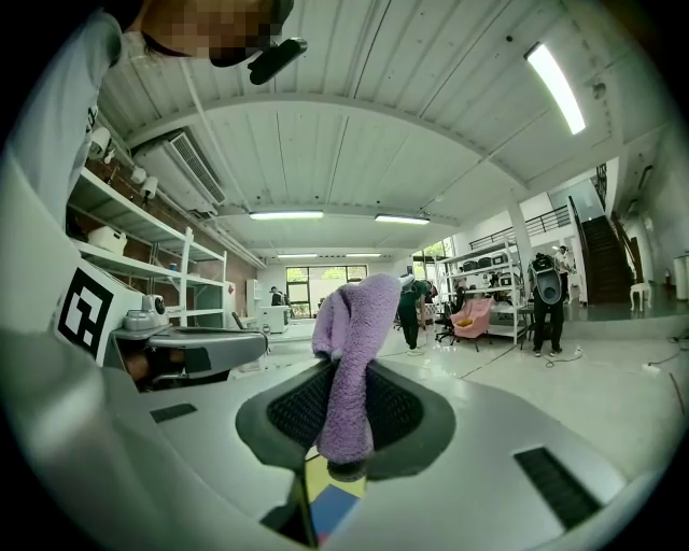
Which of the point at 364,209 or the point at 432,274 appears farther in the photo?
the point at 432,274

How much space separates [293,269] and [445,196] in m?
4.490

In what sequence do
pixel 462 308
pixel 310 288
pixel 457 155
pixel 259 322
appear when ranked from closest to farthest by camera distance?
pixel 259 322, pixel 457 155, pixel 462 308, pixel 310 288

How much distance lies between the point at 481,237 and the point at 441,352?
3.328m

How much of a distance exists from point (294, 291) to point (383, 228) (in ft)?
10.600

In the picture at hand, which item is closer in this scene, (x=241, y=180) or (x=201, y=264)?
(x=241, y=180)

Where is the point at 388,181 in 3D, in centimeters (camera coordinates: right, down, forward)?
(65.5, -166.8, 247.9)

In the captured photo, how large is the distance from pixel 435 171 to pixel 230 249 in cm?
475.4

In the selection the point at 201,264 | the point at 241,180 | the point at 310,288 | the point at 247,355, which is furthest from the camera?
the point at 310,288

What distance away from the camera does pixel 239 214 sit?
103.39 inches

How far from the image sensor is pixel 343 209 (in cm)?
314.6

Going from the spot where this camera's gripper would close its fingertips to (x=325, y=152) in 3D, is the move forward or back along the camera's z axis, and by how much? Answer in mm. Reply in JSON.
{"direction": "forward", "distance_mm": 1735}

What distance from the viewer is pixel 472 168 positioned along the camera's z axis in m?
1.928

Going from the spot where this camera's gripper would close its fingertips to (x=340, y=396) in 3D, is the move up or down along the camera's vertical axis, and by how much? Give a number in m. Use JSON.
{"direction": "down", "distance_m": 0.019}

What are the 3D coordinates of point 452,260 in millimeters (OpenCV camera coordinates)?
(2656, -472, 3764)

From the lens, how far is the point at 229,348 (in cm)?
11.0

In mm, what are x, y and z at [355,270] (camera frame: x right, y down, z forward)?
(201, -274, 5192)

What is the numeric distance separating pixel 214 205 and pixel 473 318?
5.311 m

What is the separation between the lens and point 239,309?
13.654 ft

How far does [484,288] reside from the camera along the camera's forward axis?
289.8cm

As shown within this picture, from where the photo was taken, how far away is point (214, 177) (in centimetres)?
178.8

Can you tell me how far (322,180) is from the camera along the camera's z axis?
2.384 m

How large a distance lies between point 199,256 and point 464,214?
220.15 inches

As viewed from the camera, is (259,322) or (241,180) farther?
(241,180)

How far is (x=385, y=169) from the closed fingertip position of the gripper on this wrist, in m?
2.799

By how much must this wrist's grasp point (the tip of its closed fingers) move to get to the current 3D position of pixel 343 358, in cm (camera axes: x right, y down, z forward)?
(0.4, -0.5, -1.5)

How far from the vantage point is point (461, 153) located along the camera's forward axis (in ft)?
5.605
